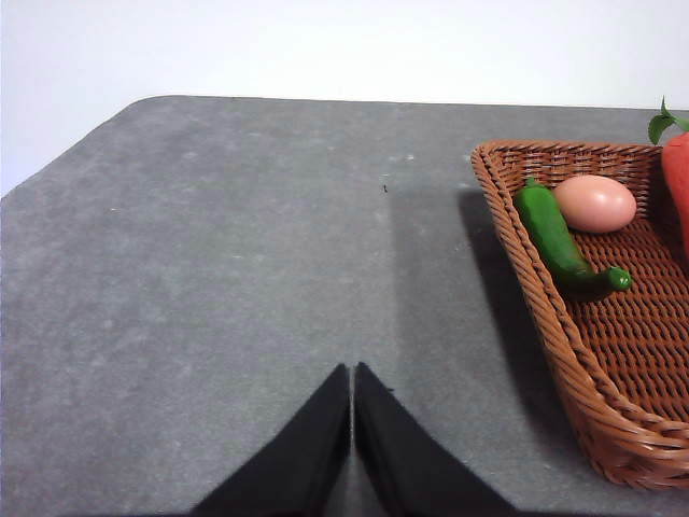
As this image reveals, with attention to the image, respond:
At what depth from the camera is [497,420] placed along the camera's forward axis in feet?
0.83

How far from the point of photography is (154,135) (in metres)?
0.61

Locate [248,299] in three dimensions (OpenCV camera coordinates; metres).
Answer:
(-0.072, 0.028, 0.337)

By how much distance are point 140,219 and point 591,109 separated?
63.8cm

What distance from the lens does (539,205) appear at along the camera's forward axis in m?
0.37

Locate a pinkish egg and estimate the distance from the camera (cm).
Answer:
(594, 204), 37.3 cm

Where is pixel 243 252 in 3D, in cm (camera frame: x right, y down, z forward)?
(-8.6, -0.5, 38.7)

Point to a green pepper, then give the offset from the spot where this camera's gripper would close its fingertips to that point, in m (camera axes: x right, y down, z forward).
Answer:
(560, 242), offset (0.136, -0.040, 0.200)

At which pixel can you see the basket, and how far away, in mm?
[538, 312], 224 mm

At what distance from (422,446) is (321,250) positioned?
31.3 cm

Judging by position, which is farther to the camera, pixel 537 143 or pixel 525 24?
pixel 525 24

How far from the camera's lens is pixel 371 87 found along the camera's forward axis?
2.434 ft

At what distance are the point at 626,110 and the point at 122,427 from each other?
2.519 ft

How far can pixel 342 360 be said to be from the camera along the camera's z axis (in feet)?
0.95

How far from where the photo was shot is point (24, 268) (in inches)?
14.27

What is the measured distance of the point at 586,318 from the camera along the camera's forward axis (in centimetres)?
30.7

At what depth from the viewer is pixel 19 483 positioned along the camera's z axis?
223mm

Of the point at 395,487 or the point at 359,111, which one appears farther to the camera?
the point at 359,111

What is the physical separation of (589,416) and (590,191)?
9.57 inches

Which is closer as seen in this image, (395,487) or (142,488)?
(395,487)
